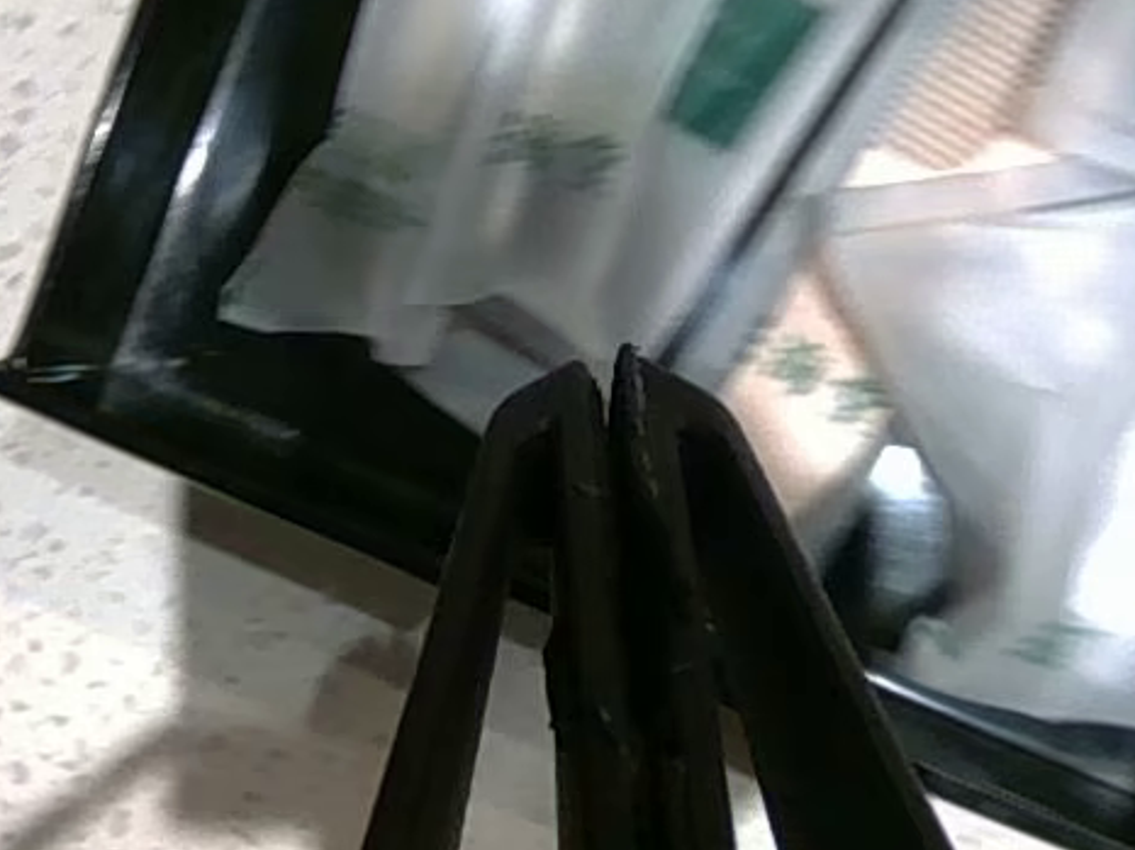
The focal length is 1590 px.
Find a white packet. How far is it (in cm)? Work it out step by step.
Position in the image: (1021, 281)
Opposite edges: (1005, 170), (1064, 722)
Size in the image = √((1064 − 1005)² + (722 − 170)²) = 555 px
Physical size ≈ 8.9 cm
Depth = focal length × physical size ÷ size in the image = 1590 × 8.9 ÷ 555 = 25.5 cm
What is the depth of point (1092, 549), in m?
0.24
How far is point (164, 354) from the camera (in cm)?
28.4
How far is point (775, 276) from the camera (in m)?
0.27
